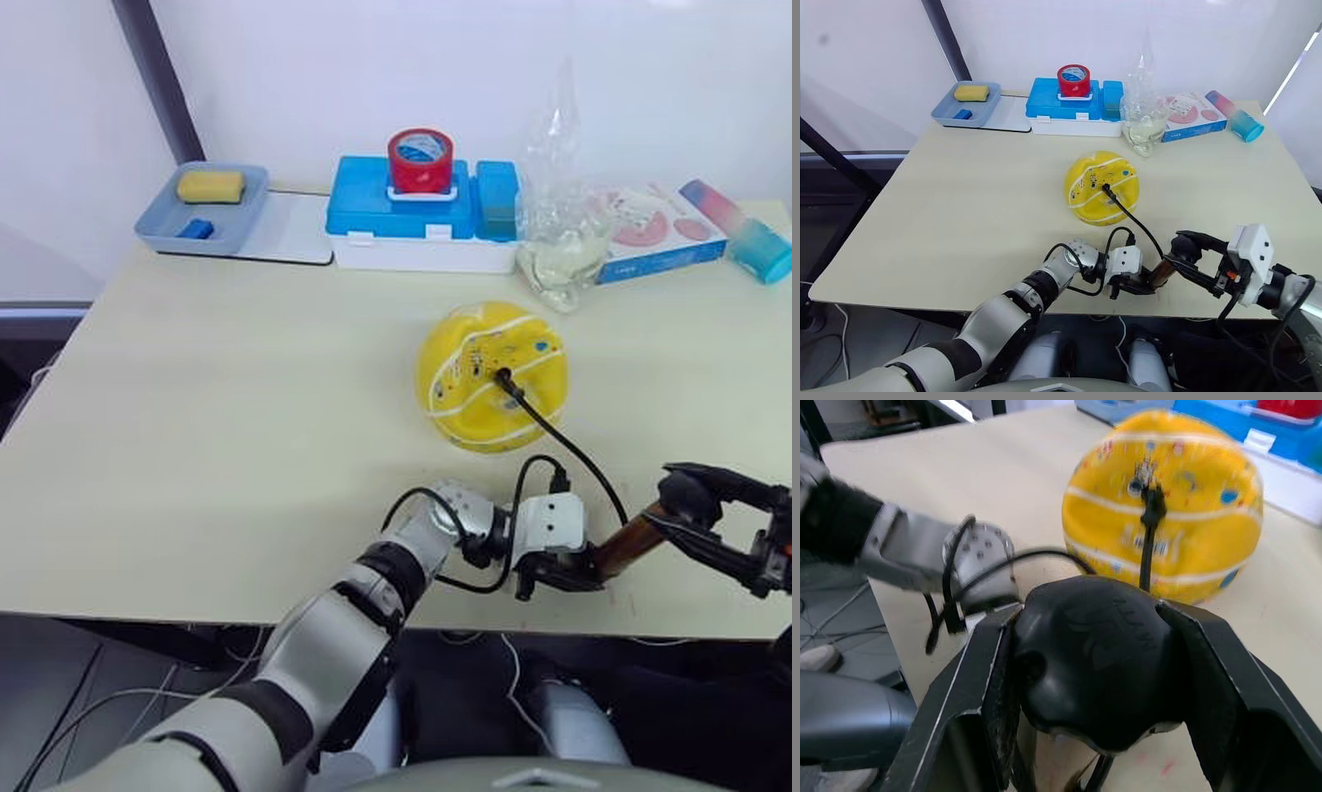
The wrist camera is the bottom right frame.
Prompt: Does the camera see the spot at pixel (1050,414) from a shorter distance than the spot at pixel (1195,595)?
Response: No

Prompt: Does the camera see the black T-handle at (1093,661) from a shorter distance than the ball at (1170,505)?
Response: Yes

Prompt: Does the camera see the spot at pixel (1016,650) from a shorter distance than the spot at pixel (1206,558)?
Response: Yes

